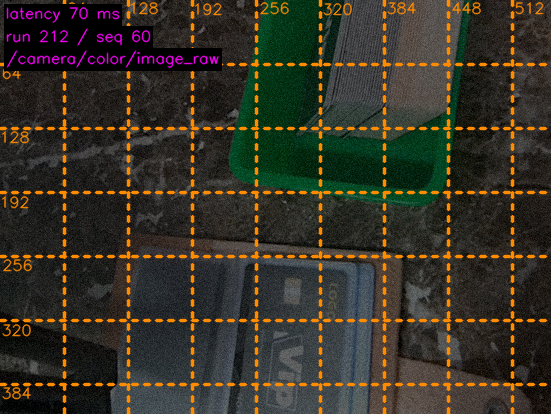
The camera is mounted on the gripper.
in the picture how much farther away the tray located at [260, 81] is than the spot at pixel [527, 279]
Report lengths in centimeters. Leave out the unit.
3.5
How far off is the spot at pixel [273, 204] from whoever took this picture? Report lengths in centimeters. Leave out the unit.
23.7
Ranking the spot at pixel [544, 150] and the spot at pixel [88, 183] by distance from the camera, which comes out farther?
spot at pixel [88, 183]
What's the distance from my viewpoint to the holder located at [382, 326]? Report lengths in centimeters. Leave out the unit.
19.1
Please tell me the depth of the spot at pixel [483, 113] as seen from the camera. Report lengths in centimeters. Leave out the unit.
19.3
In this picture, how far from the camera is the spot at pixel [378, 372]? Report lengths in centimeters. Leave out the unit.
18.8
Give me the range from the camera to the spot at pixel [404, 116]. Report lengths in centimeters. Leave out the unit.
17.6
